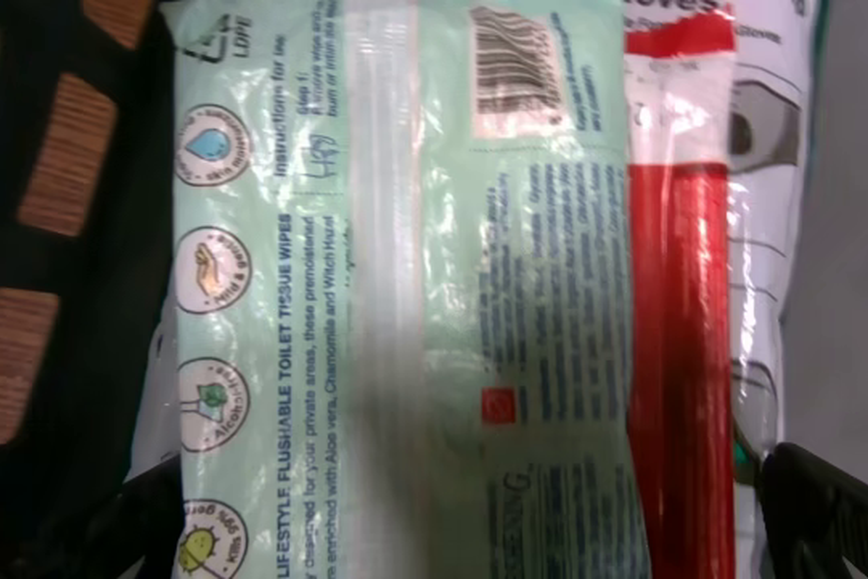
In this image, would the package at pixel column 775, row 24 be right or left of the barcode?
right
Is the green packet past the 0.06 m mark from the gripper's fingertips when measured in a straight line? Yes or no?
no
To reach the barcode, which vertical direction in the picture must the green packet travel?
up
